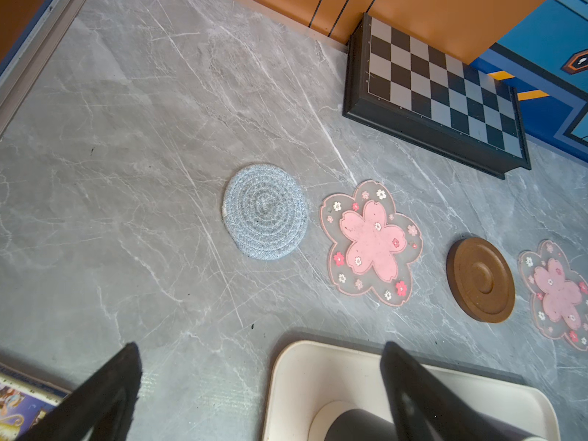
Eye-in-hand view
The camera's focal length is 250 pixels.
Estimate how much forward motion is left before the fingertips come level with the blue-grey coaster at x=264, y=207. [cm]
20.1
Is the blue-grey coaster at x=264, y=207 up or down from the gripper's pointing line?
down
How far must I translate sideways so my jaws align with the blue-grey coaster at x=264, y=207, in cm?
right 0.6
